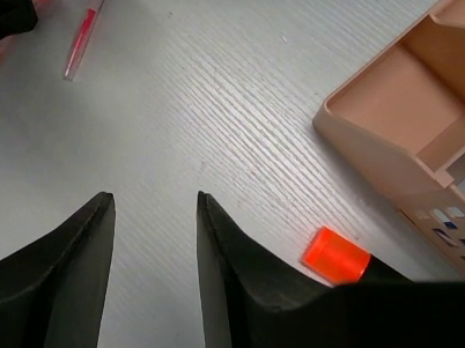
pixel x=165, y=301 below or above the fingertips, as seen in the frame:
below
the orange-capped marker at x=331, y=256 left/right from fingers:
101 mm to the right
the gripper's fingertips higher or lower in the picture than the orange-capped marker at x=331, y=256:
higher
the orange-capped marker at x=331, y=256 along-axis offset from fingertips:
43 mm
